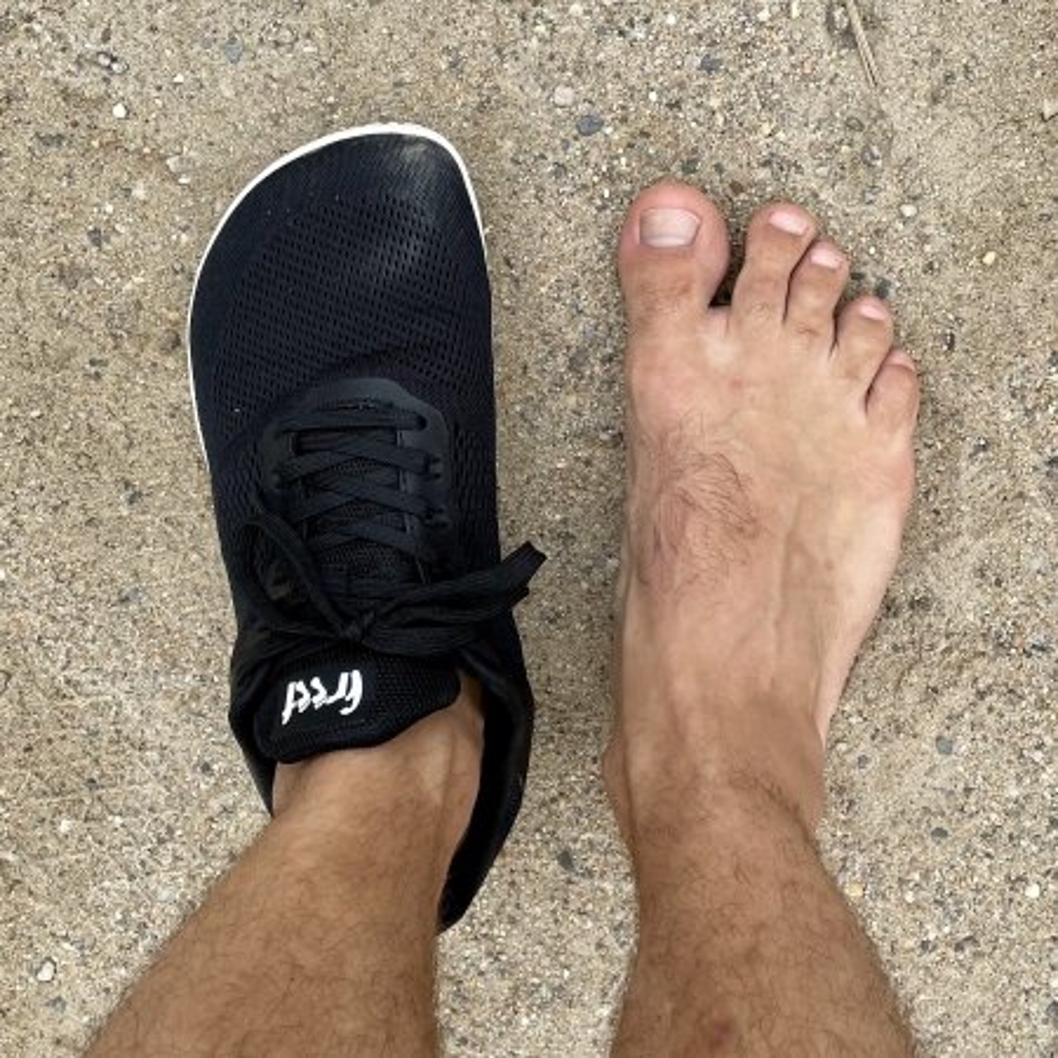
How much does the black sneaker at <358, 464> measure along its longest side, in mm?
275 millimeters
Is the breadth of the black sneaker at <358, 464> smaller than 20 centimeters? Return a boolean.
True
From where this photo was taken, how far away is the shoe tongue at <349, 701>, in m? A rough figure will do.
0.61 meters
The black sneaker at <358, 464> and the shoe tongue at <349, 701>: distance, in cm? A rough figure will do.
10 centimeters
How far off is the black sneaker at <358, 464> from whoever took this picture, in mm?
675 millimeters
